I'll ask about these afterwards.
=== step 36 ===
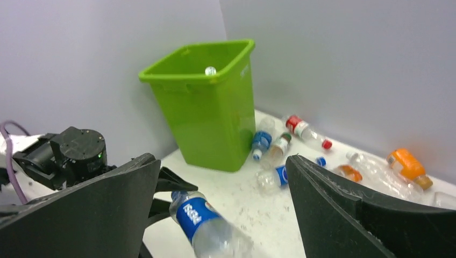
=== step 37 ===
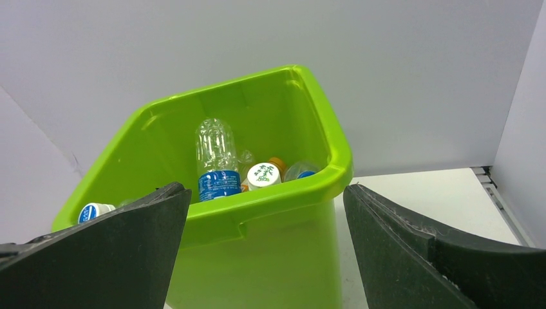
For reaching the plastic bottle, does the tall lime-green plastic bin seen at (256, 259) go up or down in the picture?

up

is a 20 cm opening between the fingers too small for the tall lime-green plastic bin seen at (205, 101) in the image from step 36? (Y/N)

Y.

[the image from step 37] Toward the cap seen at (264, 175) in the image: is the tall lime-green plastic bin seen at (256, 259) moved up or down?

up

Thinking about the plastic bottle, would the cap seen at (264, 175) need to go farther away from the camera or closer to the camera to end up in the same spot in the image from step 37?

farther

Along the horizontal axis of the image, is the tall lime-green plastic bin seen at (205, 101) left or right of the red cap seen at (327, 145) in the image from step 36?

left

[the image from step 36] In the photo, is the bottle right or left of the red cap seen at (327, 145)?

left

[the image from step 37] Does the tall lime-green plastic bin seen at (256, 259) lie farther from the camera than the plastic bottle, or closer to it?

closer

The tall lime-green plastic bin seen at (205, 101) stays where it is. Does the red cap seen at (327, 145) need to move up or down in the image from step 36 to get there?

up

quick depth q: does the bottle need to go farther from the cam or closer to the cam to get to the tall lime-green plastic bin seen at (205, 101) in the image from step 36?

farther

